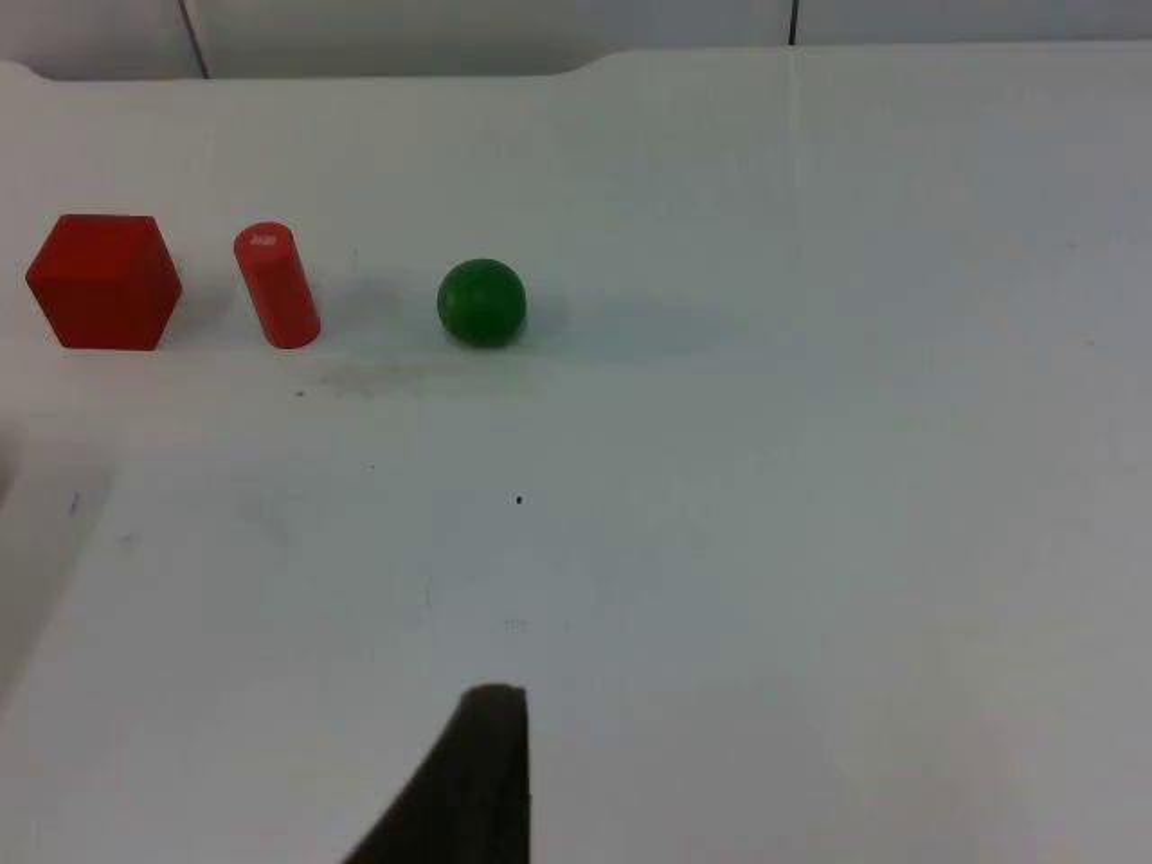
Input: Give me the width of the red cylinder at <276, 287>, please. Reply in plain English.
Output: It's about 2.8cm across.
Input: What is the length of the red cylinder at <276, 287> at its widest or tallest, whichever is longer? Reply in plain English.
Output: 6.6cm.
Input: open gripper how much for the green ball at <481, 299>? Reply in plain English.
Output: My estimate is 4.4cm.
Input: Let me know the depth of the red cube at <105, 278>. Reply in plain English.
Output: Estimated at 53.0cm.
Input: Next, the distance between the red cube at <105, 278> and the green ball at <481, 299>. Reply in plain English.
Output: About 18.0cm apart.
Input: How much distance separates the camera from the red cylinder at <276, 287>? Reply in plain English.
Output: About 53.3cm from the camera.
